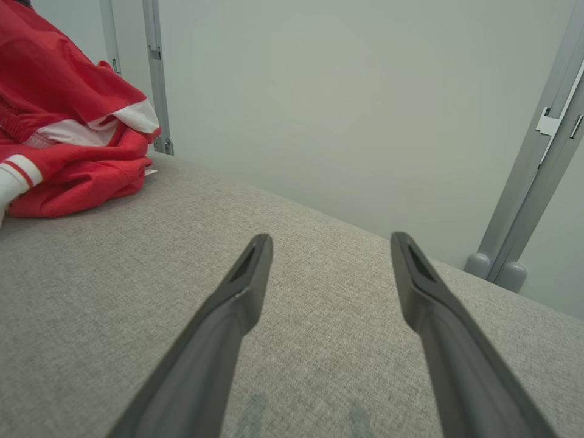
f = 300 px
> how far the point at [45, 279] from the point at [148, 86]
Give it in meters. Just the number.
0.855
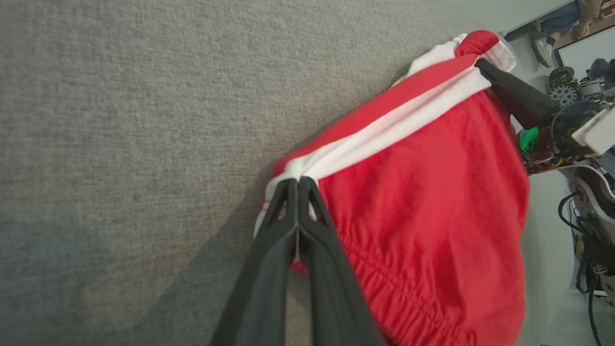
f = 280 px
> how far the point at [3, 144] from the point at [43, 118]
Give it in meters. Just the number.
0.012
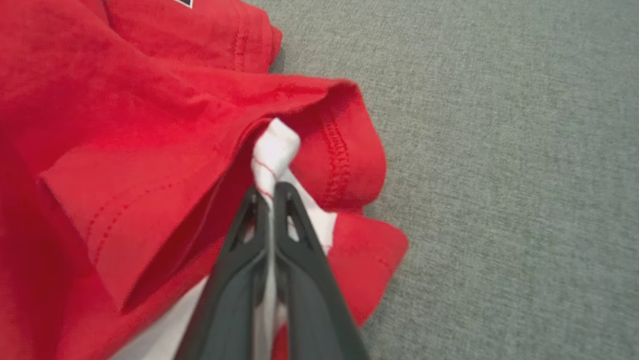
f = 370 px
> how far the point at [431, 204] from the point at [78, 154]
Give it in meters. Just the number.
0.127
